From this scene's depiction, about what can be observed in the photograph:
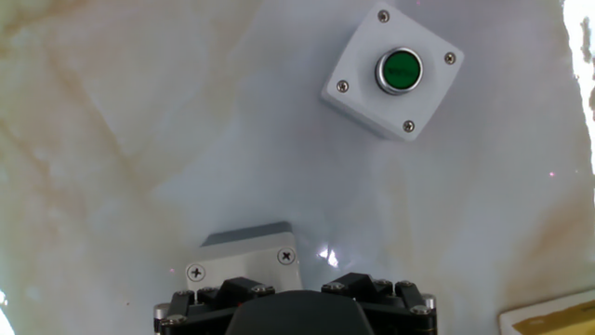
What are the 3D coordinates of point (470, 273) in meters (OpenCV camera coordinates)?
(0.151, 0.089, 0.377)

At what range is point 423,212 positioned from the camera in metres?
0.37

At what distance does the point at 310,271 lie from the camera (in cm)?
36.9

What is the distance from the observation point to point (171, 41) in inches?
13.60

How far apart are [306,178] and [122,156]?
0.15 metres

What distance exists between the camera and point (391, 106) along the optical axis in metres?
0.28

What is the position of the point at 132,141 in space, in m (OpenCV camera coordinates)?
(-0.141, -0.026, 0.351)

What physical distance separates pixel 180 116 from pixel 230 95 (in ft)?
0.15

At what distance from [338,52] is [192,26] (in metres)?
0.12

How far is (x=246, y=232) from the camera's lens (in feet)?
1.15

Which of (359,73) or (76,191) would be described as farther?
(76,191)

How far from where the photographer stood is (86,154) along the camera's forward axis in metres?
0.35

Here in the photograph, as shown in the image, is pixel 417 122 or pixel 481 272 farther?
pixel 481 272

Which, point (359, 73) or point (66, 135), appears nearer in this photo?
point (359, 73)

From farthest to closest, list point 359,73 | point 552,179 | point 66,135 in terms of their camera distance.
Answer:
point 552,179
point 66,135
point 359,73

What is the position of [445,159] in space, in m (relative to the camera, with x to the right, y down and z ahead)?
(0.126, -0.012, 0.366)

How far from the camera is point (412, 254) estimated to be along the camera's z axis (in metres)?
0.37

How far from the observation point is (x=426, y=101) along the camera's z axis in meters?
0.29

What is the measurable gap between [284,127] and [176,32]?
0.386 ft

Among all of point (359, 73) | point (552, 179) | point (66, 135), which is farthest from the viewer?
point (552, 179)

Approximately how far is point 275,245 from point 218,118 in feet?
0.42

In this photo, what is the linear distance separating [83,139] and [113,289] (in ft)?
0.43

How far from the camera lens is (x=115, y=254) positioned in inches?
14.15
